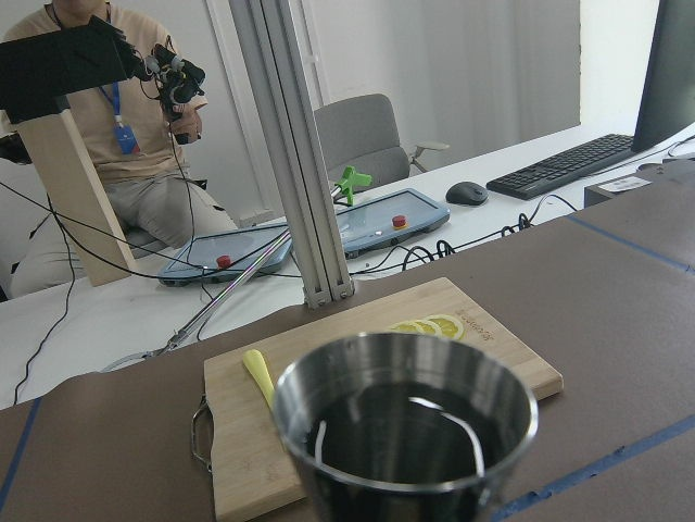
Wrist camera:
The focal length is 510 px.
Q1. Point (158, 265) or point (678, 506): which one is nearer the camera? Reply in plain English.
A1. In the comparison between point (158, 265) and point (678, 506), the closer to the camera is point (678, 506).

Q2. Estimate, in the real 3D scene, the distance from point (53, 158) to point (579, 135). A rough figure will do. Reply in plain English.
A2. Between point (53, 158) and point (579, 135), the distance is 1.4 metres.

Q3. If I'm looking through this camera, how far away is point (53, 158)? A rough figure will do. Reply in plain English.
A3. In this image, the depth of point (53, 158) is roughly 1.1 metres.

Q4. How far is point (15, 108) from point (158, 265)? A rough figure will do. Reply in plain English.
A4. Point (15, 108) and point (158, 265) are 0.4 metres apart.

